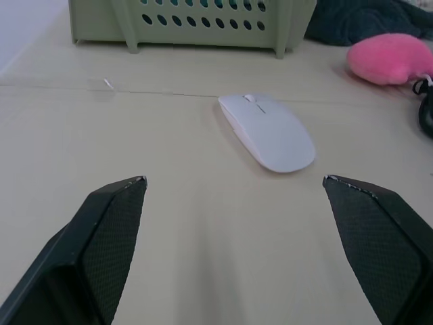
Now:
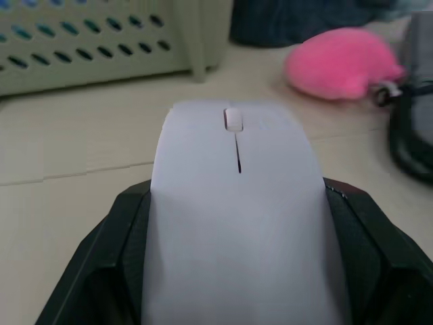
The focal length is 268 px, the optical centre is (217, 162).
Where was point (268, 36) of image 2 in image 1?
[334, 35]
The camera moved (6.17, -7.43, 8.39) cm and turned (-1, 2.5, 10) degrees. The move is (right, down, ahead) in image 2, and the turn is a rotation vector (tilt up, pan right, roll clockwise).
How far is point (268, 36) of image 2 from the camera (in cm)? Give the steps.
Match in image 1: (334, 35)
Lens distortion: small
Corrected for the turn = (334, 35) rotated by (1, -2.5, -10) degrees = (298, 14)
Shift in x = 298 - 268 = 30 px
Pixels from centre = 298 - 217 = 81 px
Depth = (focal length × move right - pixels from centre × move ahead) / shift = (268 × 6.17 - 81 × 8.39) / 30 = (1653.56 - 679.59) / 30 = 973.97 / 30 = 32.5 cm
